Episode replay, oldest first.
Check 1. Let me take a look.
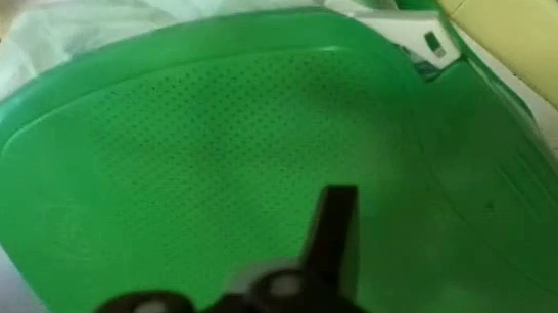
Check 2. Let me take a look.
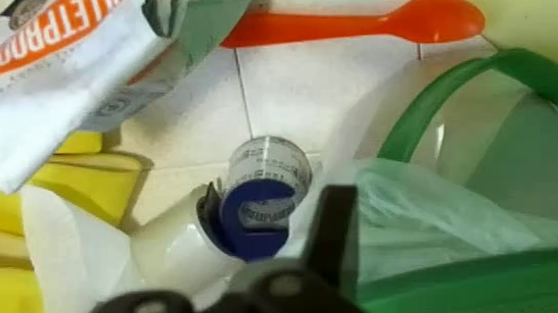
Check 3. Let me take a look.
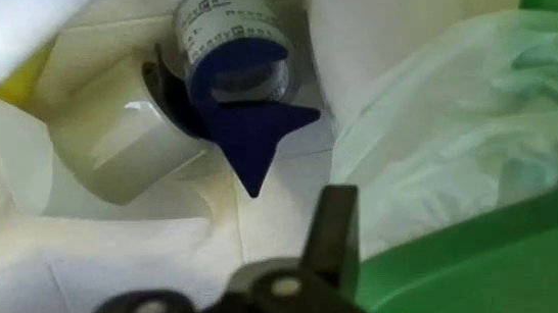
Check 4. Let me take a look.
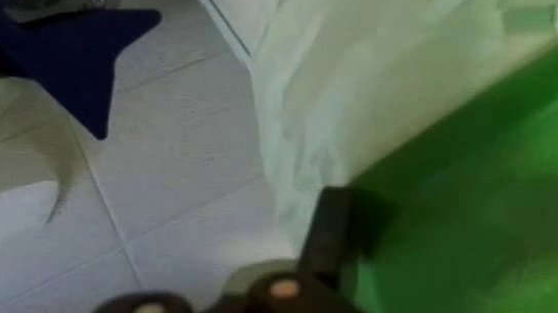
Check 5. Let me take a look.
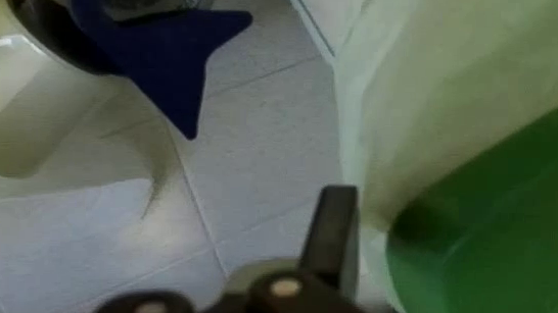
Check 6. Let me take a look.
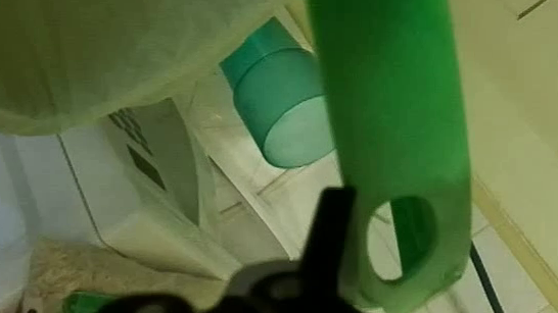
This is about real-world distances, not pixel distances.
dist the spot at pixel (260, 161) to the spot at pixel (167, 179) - 0.356 m
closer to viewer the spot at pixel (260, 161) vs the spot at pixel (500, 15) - the spot at pixel (260, 161)
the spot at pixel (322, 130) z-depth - 0.619 m
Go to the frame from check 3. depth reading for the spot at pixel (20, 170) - 0.317 m
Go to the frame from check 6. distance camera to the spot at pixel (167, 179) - 0.486 m
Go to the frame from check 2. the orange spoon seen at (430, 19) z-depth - 0.416 m
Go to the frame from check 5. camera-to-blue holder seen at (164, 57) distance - 0.276 m
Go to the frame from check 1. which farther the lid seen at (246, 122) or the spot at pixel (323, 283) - the lid seen at (246, 122)
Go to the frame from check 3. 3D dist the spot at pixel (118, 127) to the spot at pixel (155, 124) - 0.015 m
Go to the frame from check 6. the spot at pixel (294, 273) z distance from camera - 0.120 m
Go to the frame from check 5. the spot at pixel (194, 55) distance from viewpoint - 0.280 m
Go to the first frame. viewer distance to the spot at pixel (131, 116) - 0.232 m
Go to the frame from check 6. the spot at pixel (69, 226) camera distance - 0.414 m
